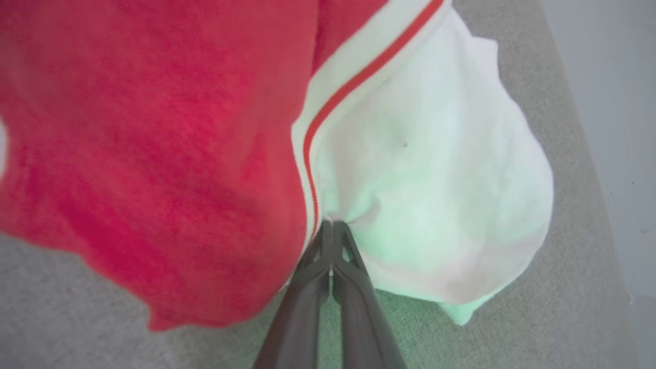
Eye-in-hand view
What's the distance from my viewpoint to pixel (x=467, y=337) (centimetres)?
The depth is 12.8cm.
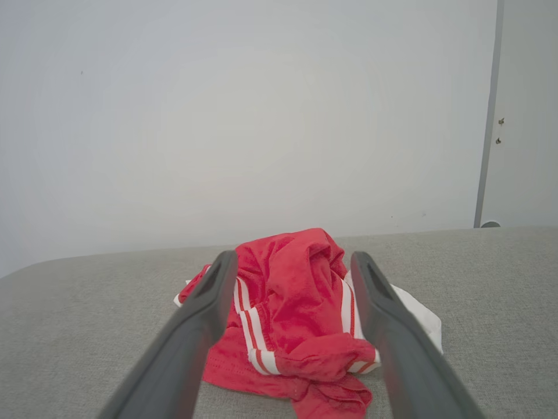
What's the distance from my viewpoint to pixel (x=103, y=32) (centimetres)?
The depth is 55.4cm.
